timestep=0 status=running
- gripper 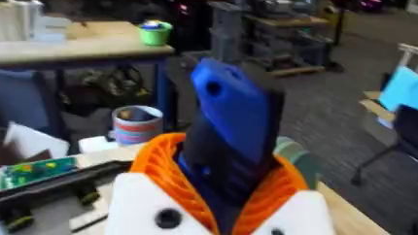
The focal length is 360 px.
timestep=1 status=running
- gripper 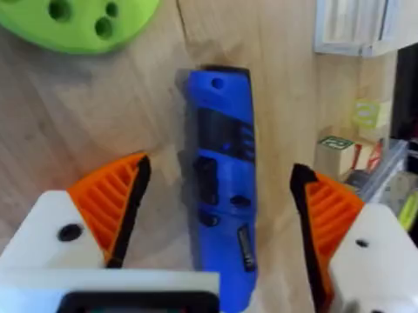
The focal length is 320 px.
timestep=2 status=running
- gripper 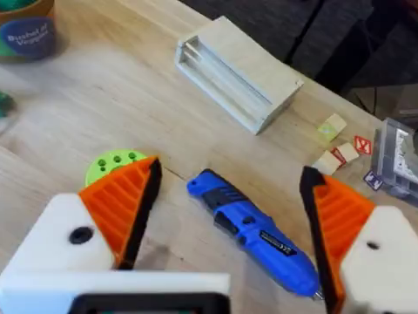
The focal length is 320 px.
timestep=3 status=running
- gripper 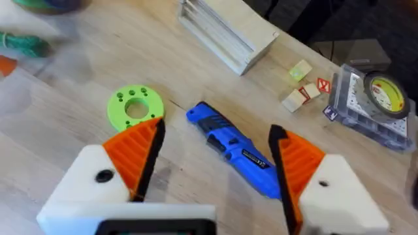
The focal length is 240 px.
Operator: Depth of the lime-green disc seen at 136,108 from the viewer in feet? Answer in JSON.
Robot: {"estimate_ft": 1.3}
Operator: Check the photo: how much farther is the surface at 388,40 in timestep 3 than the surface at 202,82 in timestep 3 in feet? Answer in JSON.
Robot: {"estimate_ft": 5.8}
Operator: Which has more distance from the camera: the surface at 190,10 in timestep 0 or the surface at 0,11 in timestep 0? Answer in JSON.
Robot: {"estimate": "surface at 190,10 in timestep 0"}
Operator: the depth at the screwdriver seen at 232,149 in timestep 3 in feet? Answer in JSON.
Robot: {"estimate_ft": 1.2}
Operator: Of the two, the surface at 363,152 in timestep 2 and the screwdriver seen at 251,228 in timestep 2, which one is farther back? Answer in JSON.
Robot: {"estimate": "surface at 363,152 in timestep 2"}
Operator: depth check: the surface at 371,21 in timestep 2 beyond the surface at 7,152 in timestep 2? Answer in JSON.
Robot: {"estimate": true}
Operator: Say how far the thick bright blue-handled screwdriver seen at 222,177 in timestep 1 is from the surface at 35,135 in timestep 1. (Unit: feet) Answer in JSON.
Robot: {"estimate_ft": 0.4}
